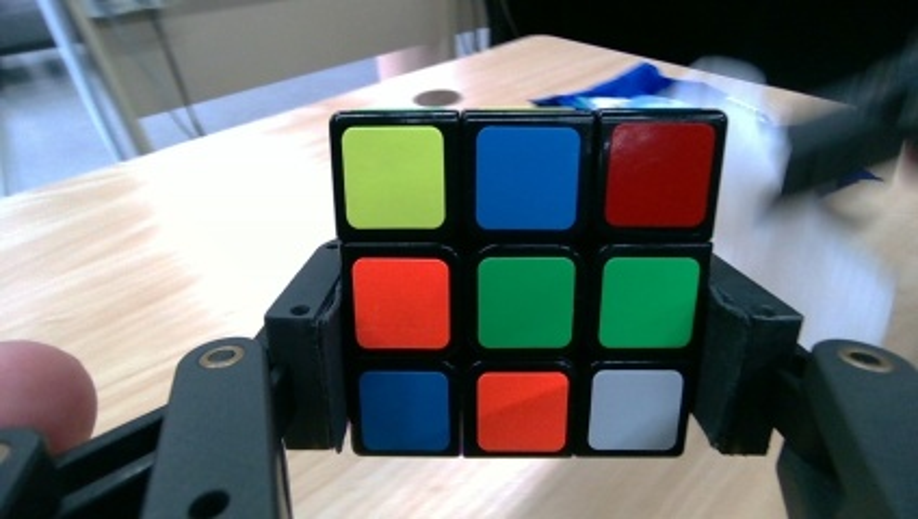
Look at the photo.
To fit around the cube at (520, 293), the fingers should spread 6.3 cm.
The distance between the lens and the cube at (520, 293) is 8.1 cm.
